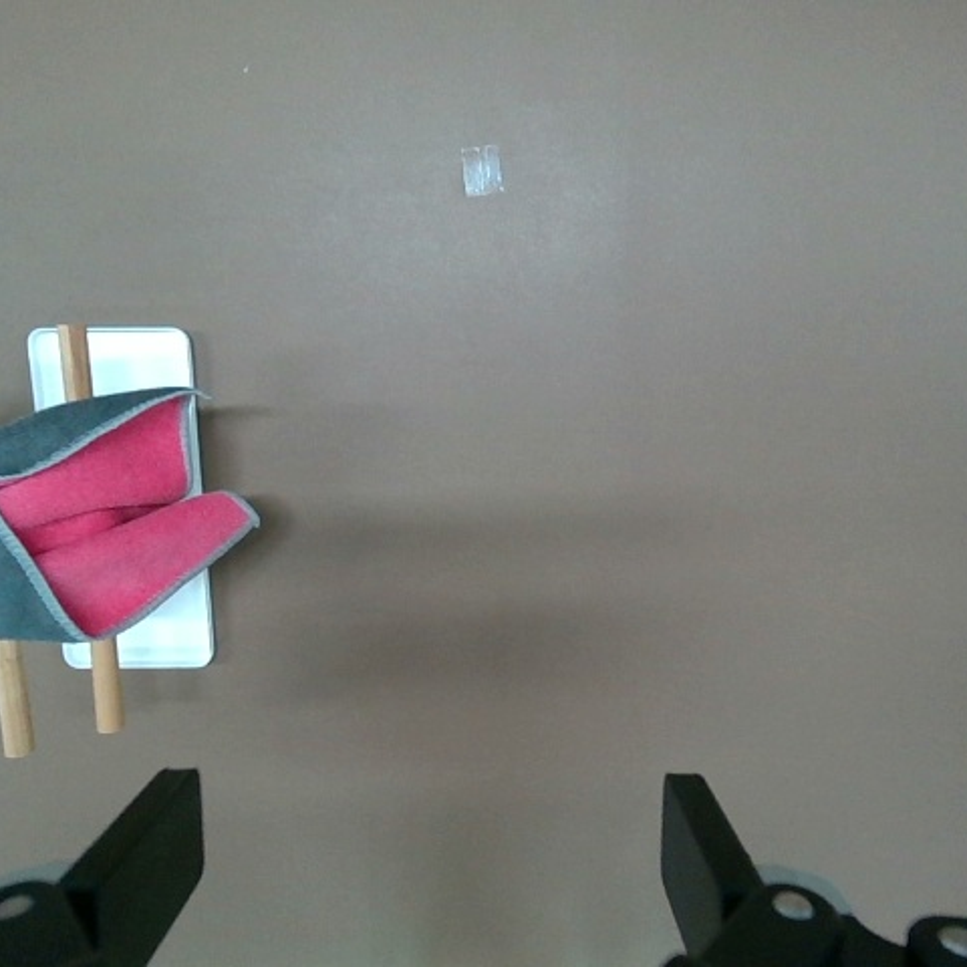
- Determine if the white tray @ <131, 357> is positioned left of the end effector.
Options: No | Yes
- Yes
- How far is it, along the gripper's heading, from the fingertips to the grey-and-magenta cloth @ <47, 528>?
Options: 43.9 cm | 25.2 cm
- 25.2 cm
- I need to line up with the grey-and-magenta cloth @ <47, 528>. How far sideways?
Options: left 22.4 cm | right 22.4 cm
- left 22.4 cm
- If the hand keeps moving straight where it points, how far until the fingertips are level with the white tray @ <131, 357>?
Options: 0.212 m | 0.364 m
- 0.364 m
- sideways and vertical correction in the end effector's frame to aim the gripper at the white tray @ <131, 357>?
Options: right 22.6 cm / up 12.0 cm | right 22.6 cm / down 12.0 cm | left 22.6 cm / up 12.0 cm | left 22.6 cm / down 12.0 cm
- left 22.6 cm / up 12.0 cm
